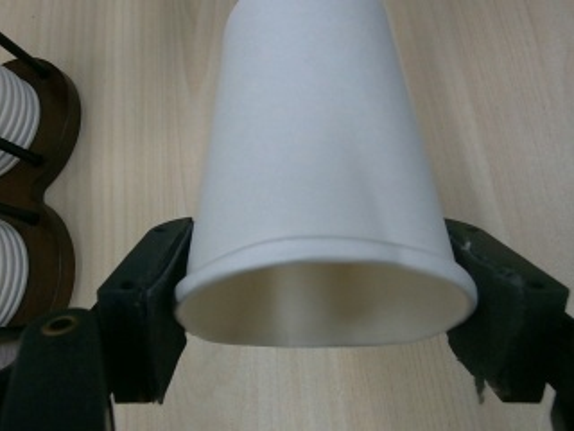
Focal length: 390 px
(1) Identify the one closer to the camera: point 515,245 or point 165,275. Answer in a sentence.
Solution: Of the two, point 515,245 and point 165,275, the one nearest the camera is point 165,275.
(2) Estimate the camera's range to the cup located at 321,223. (Unit: inches) Answer in a sentence.
Solution: The cup located at 321,223 sits 2.3 inches from the camera.
(3) Of point 524,369 and point 26,36, which sits deeper in the scene? Answer in a sentence.
Solution: Comparing point 524,369 with point 26,36, the object at greater depth is point 26,36.
(4) Distance from camera: which is greater, point 182,399 or point 128,334? Answer in a sentence.
Solution: Of point 182,399 and point 128,334, the one with the larger depth is point 182,399.
(5) What distance is there between the cup located at 321,223 and point 515,245? (Unit: inches) Answer in a sentence.
Solution: The real-world distance between the cup located at 321,223 and point 515,245 is approximately 5.8 inches.
(6) How far does point 203,72 lie from the point of view of this shot? (Unit: inches) Answer in a sentence.
Solution: Point 203,72 lies at roughly 9.3 inches from the camera.
